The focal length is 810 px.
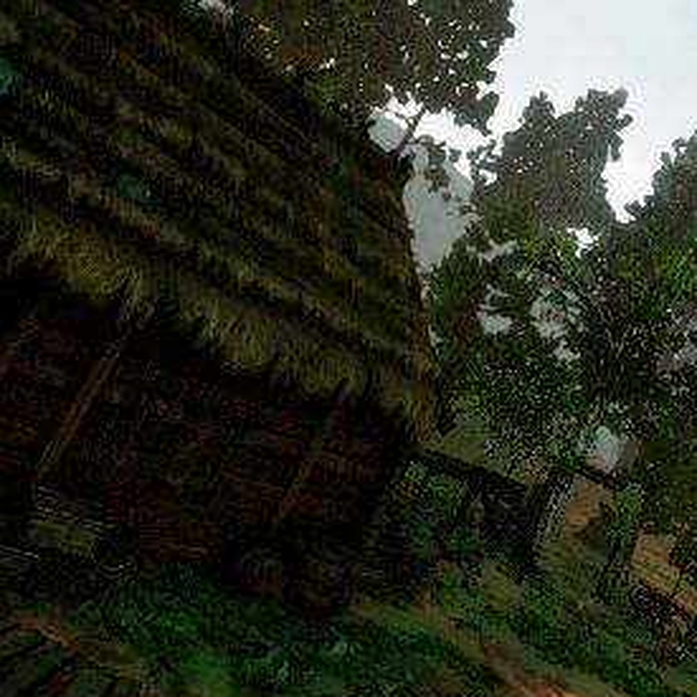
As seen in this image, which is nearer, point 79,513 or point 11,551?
point 11,551

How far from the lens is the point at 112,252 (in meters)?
10.3

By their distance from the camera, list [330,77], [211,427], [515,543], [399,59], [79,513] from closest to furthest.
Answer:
1. [79,513]
2. [211,427]
3. [515,543]
4. [330,77]
5. [399,59]

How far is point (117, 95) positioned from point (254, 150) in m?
2.51

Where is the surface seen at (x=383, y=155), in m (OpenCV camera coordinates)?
(0.78, -4.23, 17.27)

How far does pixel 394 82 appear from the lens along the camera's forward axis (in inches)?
2227

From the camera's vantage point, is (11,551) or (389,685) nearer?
(11,551)

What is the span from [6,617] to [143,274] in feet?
12.5

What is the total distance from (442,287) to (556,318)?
3604 centimetres

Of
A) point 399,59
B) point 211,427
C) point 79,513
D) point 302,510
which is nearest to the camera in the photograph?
point 79,513

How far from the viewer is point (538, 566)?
26.1 metres

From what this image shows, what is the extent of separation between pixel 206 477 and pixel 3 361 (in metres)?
3.71

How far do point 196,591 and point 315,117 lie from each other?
8.53 metres

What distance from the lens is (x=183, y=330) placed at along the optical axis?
11194 mm

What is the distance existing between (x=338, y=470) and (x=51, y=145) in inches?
280

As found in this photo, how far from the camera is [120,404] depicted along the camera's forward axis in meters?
11.3

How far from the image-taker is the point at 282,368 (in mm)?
12391

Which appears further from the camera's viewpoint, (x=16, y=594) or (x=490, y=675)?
(x=490, y=675)

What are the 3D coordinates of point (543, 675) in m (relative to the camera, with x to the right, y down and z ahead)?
(3.64, 5.75, 15.62)

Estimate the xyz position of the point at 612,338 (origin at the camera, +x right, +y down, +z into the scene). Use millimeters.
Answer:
(11600, -516, 34734)

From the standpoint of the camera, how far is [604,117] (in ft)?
228

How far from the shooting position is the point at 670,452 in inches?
1445

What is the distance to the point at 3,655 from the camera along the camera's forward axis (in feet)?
28.6
